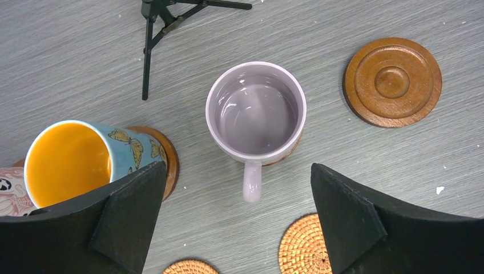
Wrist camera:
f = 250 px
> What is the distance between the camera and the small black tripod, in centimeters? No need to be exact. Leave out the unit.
30
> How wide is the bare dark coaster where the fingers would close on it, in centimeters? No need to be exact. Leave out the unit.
11
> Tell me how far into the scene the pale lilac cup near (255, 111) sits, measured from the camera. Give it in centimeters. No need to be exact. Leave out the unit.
31
